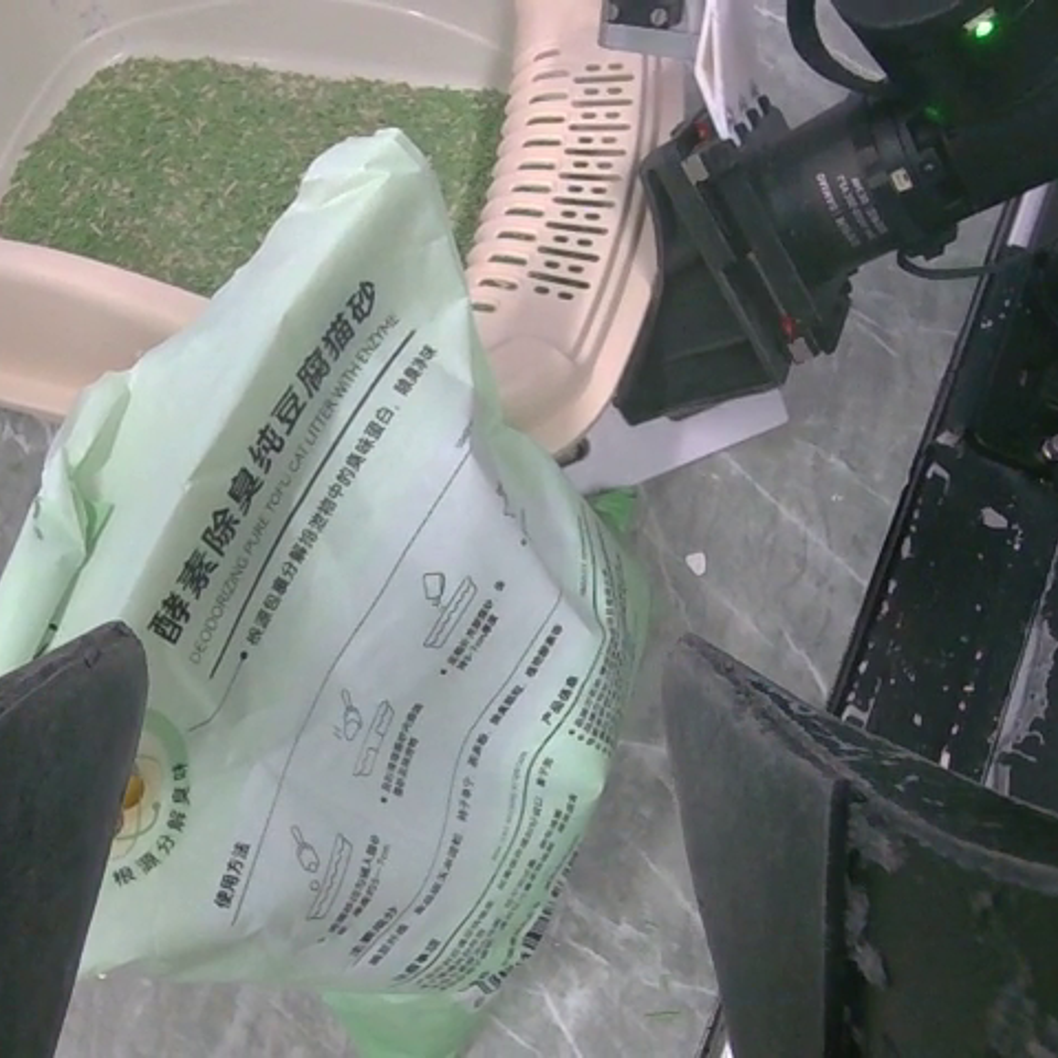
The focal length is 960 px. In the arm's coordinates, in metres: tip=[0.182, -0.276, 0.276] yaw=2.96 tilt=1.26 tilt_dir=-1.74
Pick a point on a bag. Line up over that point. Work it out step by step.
Bag: at (369, 578)
Spot straight below the gripper: (444, 768)
Gap right in the image ≈ -0.020 m
Gap up in the image ≈ 0.047 m
Image right, in the arm's axes = (cos(yaw), sin(yaw)) = (cos(2.96), sin(2.96)) = (-0.984, 0.181)
Image up, in the arm's axes = (-sin(yaw), cos(yaw)) = (-0.181, -0.984)
Move = gap right × image right + gap up × image up = -0.020 × (-0.984, 0.181) + 0.047 × (-0.181, -0.984) = (0.011, -0.050) m
New position = tip + move = (0.182, -0.276) + (0.011, -0.050) = (0.193, -0.326) m
Distance to move = √(0.011² + (-0.050)²) = 0.051 m
Lined up before the move (within 0.02 m)? 0.051 ≥ 0.02, so no
